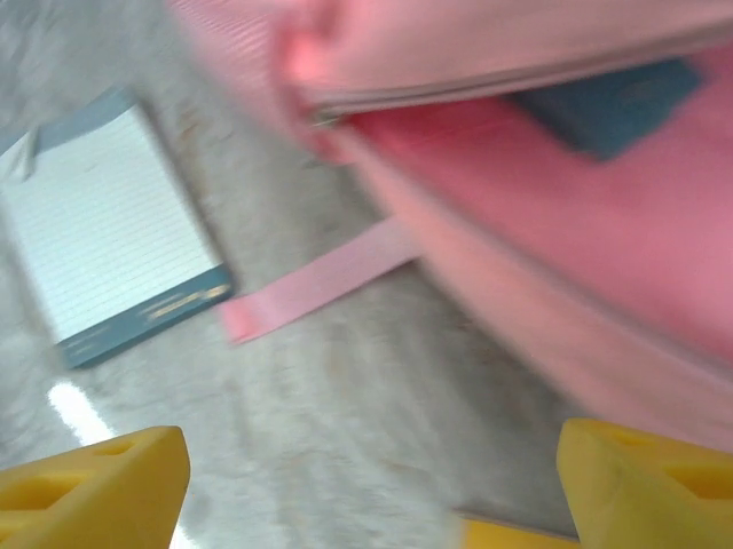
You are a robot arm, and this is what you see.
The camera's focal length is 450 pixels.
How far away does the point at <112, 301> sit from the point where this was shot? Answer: It's roughly 25.1 cm from the lens.
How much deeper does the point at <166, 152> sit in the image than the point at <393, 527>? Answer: Close to 5.0 cm.
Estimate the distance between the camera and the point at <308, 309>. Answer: Close to 26.1 cm.
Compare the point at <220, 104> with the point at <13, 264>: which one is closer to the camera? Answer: The point at <13, 264> is closest.
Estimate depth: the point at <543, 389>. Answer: About 25.9 cm.
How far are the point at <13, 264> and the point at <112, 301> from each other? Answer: It comes to 6.3 cm.
